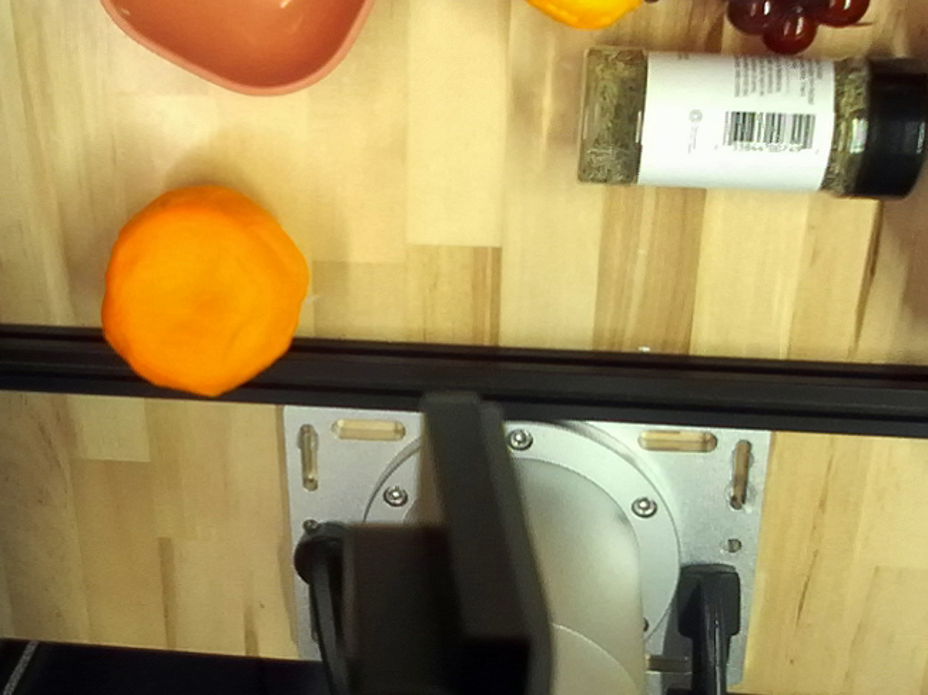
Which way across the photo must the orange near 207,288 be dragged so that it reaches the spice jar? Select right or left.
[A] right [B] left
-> A
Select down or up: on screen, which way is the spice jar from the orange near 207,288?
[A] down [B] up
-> B
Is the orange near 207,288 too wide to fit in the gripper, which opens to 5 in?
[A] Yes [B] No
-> B
